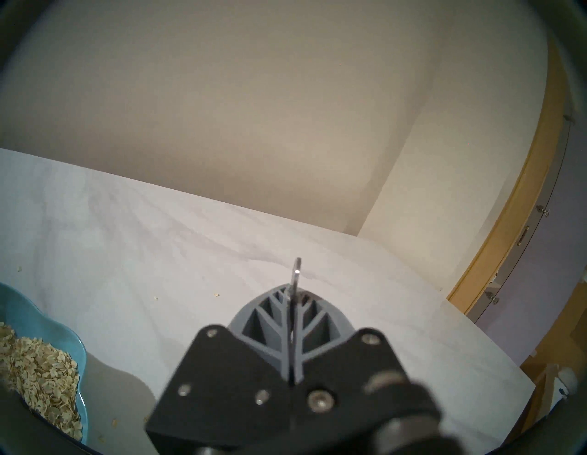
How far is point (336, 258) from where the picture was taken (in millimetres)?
712

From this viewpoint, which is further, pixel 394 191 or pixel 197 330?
pixel 394 191

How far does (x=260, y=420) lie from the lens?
0.044 meters

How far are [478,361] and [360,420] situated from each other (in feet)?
2.212

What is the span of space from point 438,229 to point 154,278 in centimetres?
104.1

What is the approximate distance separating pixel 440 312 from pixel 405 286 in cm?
13.5

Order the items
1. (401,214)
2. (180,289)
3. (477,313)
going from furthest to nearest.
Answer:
(477,313), (401,214), (180,289)

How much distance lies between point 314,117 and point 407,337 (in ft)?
2.821

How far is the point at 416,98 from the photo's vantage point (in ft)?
3.404

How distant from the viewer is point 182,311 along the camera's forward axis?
0.992 ft

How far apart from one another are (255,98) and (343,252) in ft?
2.174

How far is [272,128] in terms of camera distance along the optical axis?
2.886 feet

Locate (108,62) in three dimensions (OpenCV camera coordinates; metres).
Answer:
(-0.615, -0.555, 0.566)

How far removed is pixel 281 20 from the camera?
69.1cm

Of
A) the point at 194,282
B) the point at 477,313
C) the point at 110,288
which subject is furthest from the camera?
the point at 477,313

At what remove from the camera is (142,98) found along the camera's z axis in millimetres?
669

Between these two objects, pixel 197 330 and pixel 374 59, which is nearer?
pixel 197 330

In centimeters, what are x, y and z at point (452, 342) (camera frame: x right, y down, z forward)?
(40.6, 28.9, 49.7)

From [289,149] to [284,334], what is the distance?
0.942m

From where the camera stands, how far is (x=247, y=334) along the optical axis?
8.5cm

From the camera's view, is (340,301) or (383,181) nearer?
(340,301)

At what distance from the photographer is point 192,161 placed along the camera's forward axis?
2.725 feet

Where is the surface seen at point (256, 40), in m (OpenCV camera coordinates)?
(-0.129, -0.670, 0.704)
